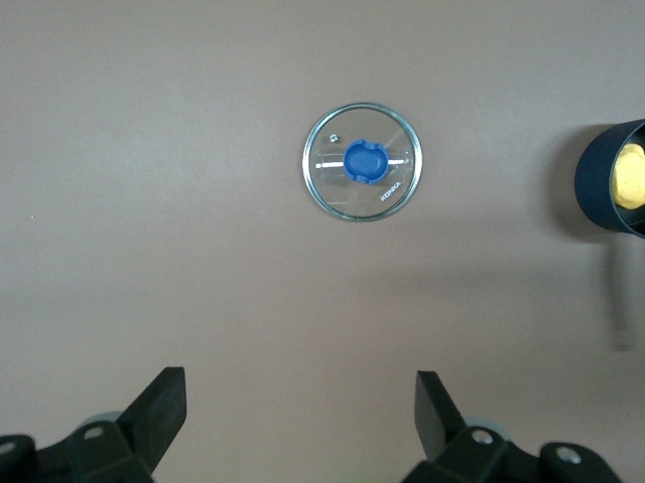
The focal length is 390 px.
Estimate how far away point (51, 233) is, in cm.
59.3
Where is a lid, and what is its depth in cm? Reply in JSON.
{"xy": [361, 158], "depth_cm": 52.7}
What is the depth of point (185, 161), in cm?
57.5
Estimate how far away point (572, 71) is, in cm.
55.3
